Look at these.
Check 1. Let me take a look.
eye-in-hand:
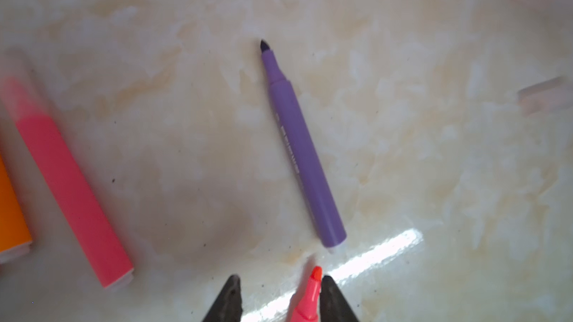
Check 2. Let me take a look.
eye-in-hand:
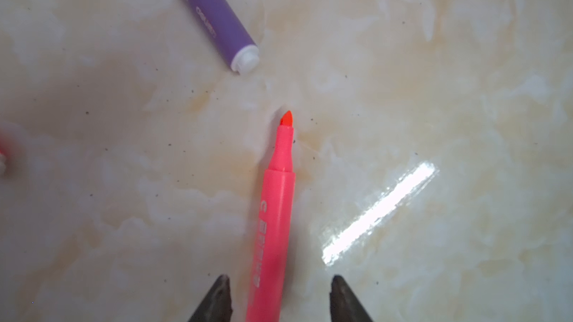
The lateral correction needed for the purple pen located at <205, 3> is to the left.
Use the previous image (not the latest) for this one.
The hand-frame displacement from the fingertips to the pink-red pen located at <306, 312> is 17 millimetres right, 50 millimetres down and 23 millimetres forward.
